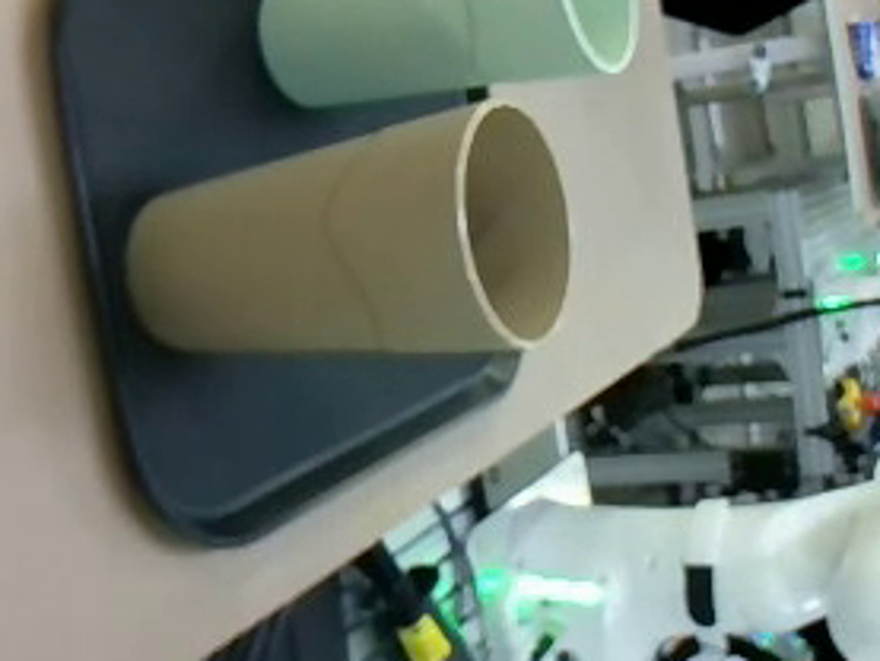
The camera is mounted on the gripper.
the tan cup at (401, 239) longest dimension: 168 mm
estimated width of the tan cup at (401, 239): 70 mm
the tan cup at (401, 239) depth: 361 mm
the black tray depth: 463 mm
